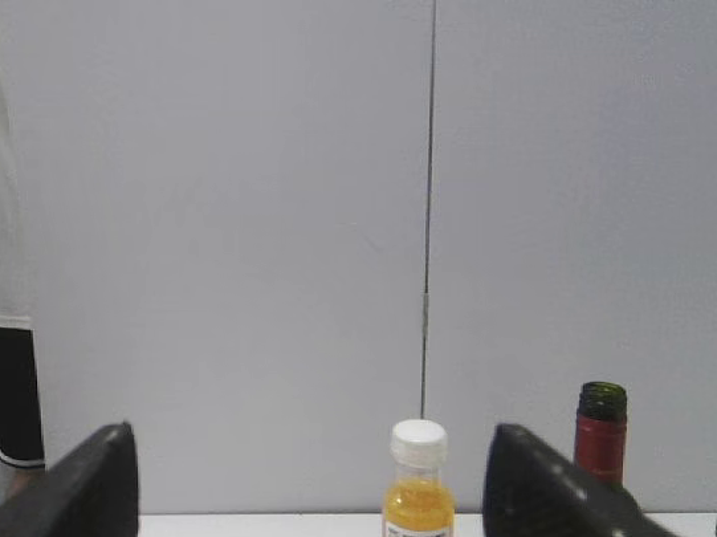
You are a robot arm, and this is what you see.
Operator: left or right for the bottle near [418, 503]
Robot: Right
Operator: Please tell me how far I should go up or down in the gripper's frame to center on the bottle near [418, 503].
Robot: 20.4 centimeters down
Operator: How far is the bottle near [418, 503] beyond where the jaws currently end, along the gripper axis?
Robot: Roughly 25.4 centimeters
